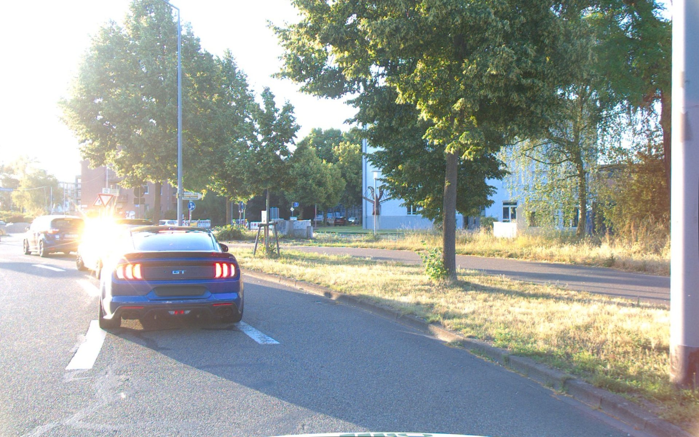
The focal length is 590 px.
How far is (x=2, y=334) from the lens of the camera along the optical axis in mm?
7157

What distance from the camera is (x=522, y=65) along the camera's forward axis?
32.8 ft

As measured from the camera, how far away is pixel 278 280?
13752mm

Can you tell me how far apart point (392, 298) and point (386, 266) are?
6179 mm

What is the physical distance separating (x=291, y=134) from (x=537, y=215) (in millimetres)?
18404

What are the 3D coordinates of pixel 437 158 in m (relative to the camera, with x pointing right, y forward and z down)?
(3.45, 24.53, -2.23)

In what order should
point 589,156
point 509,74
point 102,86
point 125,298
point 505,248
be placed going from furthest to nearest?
point 589,156, point 102,86, point 505,248, point 509,74, point 125,298

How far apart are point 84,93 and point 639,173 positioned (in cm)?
2491

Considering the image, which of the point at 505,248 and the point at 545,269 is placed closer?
the point at 545,269

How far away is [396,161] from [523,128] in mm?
15295

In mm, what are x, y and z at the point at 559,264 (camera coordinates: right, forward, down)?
(5647, 16245, 1301)

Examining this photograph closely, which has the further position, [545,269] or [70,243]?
[70,243]

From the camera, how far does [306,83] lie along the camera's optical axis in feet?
46.0

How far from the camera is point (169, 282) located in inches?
287

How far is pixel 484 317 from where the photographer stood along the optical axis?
7.87 m

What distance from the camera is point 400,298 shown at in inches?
381

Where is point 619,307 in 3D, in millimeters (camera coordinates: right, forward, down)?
(4033, 8979, 1341)

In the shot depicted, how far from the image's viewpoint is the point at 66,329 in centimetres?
752

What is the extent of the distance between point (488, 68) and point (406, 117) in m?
4.02

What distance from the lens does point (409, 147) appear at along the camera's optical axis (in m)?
25.9

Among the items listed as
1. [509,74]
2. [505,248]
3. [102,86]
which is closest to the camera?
[509,74]

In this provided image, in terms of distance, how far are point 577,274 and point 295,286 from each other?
22.3 ft

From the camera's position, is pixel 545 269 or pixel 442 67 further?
pixel 545 269
